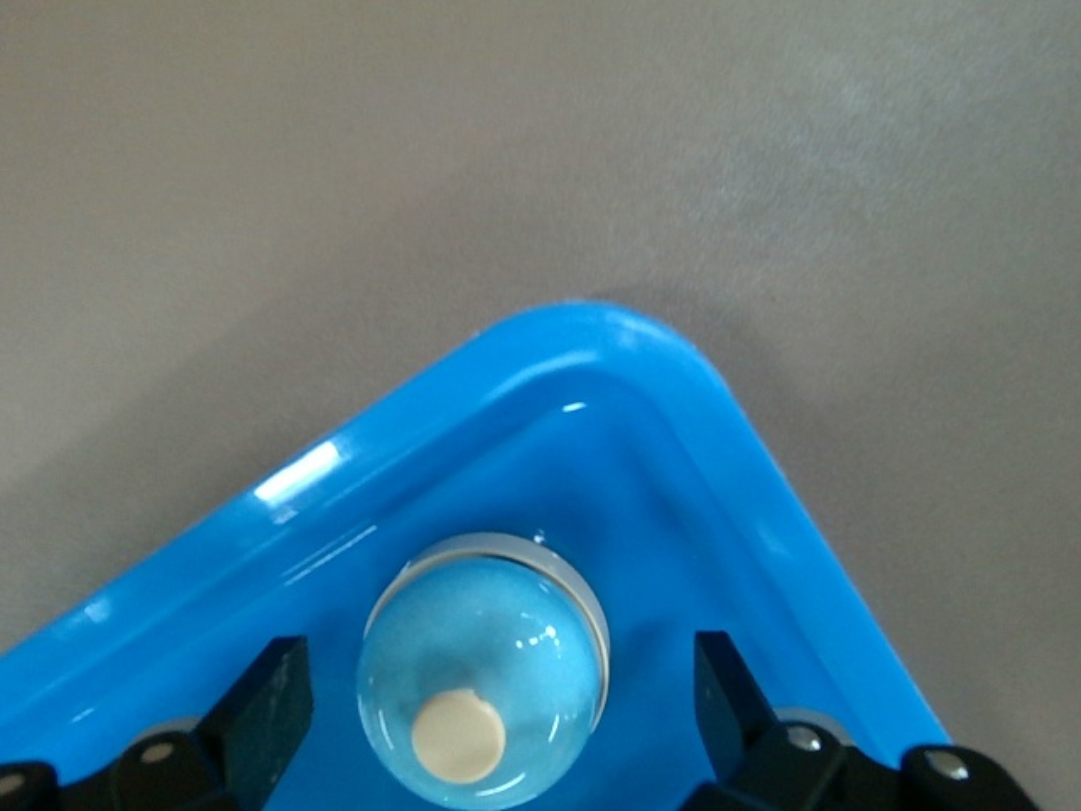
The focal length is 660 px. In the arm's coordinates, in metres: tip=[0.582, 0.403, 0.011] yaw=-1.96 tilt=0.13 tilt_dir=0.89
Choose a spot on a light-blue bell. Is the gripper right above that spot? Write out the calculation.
Light-blue bell: at (485, 676)
Where the gripper would land: (501, 646)
Offset right in the picture: about 0.001 m
Offset up in the picture: about 0.004 m
Picture right, in the arm's axes = (cos(yaw), sin(yaw)) = (cos(-1.96), sin(-1.96)) = (-0.379, -0.925)
Picture up, in the arm's axes = (-sin(yaw), cos(yaw)) = (0.925, -0.379)
Move = offset right * picture right + offset up * picture up = 0.001 * (-0.379, -0.925) + 0.004 * (0.925, -0.379) = (0.003, -0.002) m
Goal = tip + move = (0.582, 0.403) + (0.003, -0.002) = (0.585, 0.401) m
Distance to move = sqrt(0.003^2 + (-0.002)^2) = 0.004 m
Lined up (within 0.02 m)? 0.004 < 0.02, so yes
